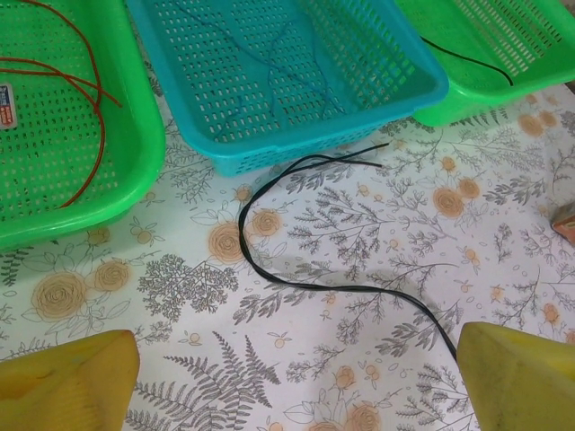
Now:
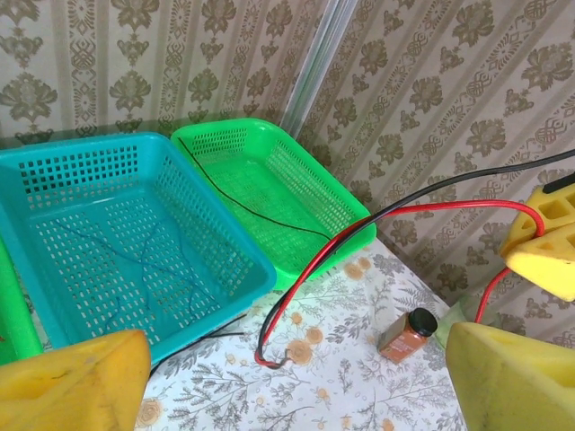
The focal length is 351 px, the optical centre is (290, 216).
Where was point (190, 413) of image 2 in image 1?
[312, 235]
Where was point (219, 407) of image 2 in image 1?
[346, 237]
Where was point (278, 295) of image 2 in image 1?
[427, 133]
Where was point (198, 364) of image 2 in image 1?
[324, 186]
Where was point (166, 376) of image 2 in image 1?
[288, 191]
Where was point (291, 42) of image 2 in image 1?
out of view
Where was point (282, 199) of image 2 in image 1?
[446, 20]
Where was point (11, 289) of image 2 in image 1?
[124, 35]
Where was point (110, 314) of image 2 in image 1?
[230, 113]
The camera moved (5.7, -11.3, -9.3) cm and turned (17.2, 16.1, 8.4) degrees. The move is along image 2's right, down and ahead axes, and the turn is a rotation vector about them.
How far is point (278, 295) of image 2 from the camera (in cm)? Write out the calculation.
Match in image 1: (427, 133)
Lens distortion: small
Corrected for the turn = (427, 133) rotated by (-17.2, -16.1, -8.4) degrees = (315, 231)
Disparity in y = 231 - 295 = -64 px
Pixels from centre = 231 - 216 = 15 px
Depth = (focal length · move down - pixels from centre · move ahead) / disparity = (351 · (-11.3) - 15 · (-9.3)) / (-64) = (-3966.3 - (-139.5)) / (-64) = -3826.8 / (-64) = 59.8 cm
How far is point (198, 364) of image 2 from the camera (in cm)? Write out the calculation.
Match in image 1: (324, 186)
Lens distortion: small
Corrected for the turn = (324, 186) rotated by (-17.2, -16.1, -8.4) degrees = (227, 296)
Disparity in y = 296 - 364 = -68 px
Pixels from centre = 296 - 216 = 80 px
Depth = (focal length · move down - pixels from centre · move ahead) / disparity = (351 · (-11.3) - 80 · (-9.3)) / (-68) = (-3966.3 - (-744)) / (-68) = -3222.3 / (-68) = 47.4 cm
